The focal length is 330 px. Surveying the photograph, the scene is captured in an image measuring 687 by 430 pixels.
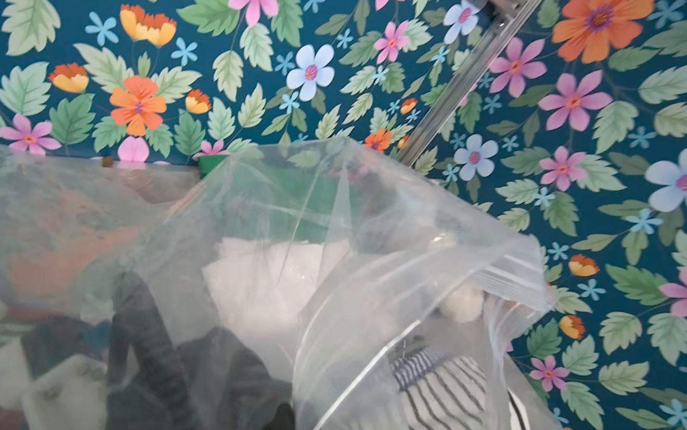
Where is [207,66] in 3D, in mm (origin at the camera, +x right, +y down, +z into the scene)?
(-188, -191, 439)

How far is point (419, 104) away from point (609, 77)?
0.299 metres

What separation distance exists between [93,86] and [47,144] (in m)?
0.099

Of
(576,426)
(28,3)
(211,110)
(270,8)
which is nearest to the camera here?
(28,3)

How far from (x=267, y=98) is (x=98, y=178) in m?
0.269

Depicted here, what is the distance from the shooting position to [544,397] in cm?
66.7

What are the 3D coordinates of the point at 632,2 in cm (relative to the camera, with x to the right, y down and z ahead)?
(41.7, -28.9, 55.2)

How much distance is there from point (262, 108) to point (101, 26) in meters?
0.234

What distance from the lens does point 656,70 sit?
0.540 m

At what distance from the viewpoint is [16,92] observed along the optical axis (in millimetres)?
337

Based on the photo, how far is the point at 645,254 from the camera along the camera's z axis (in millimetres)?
560

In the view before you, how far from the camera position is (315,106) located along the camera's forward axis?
590mm

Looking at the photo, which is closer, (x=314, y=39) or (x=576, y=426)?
(x=314, y=39)

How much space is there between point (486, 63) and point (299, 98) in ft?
1.281

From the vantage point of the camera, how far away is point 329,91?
584 mm

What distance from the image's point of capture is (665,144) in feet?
1.763

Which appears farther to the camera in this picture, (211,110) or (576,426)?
(576,426)

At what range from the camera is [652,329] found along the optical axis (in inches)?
21.91

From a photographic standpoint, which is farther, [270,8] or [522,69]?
[522,69]

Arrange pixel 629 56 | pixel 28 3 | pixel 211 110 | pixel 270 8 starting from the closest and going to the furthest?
pixel 28 3 < pixel 270 8 < pixel 211 110 < pixel 629 56

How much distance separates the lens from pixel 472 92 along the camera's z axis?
2.416 ft

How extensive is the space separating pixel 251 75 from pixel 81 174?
0.266 meters

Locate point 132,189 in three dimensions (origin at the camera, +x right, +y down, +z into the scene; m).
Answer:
(-0.285, -0.032, 0.410)
